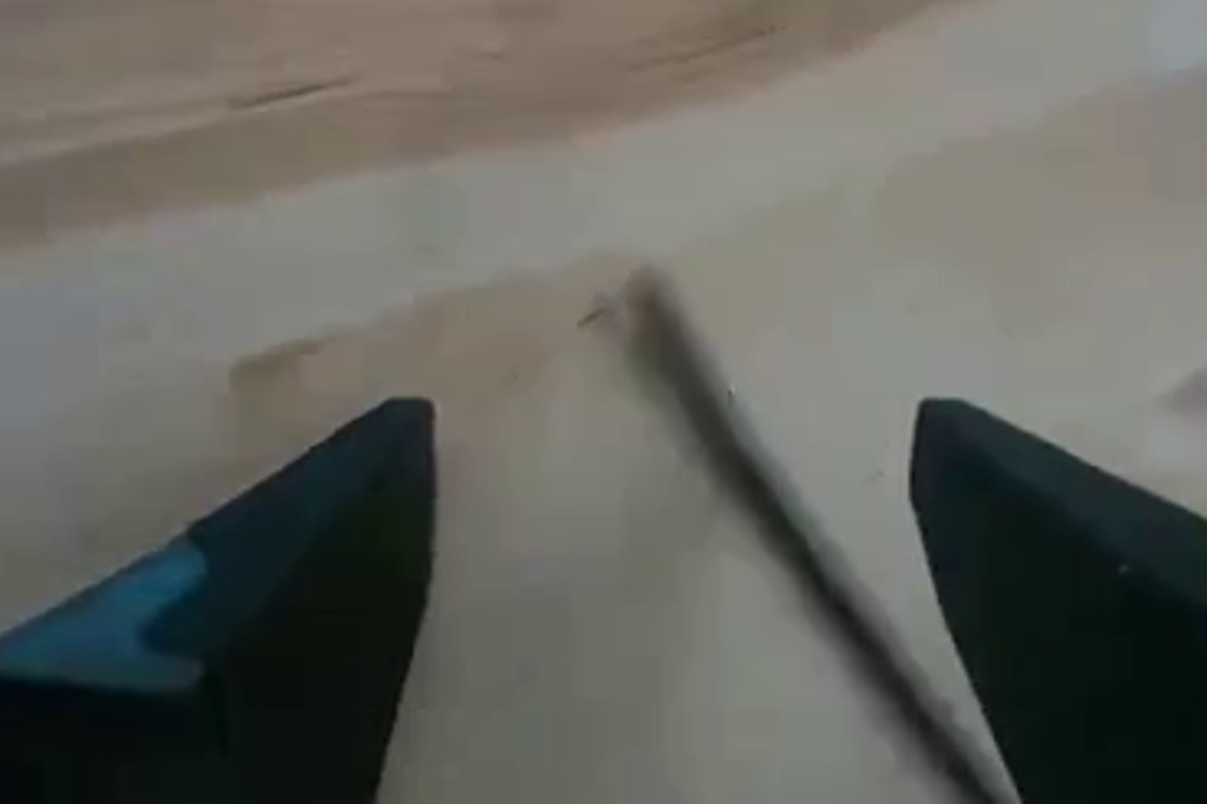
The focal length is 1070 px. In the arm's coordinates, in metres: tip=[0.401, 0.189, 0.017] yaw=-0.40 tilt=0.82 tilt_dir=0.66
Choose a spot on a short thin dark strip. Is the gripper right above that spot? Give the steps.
Short thin dark strip: pixel (660, 336)
Going straight down, the gripper lands at: (633, 457)
Gap right in the image ≈ 0.004 m
Gap up in the image ≈ 0.014 m
Image right, in the arm's axes = (cos(yaw), sin(yaw)) = (cos(-0.40), sin(-0.40)) = (0.921, -0.389)
Image up, in the arm's axes = (-sin(yaw), cos(yaw)) = (0.389, 0.921)
Move = gap right × image right + gap up × image up = 0.004 × (0.921, -0.389) + 0.014 × (0.389, 0.921) = (0.009, 0.011) m
New position = tip + move = (0.401, 0.189) + (0.009, 0.011) = (0.410, 0.200) m
Distance to move = √(0.009² + 0.011²) = 0.014 m
Lined up (within 0.02 m)? 0.014 < 0.02, so yes
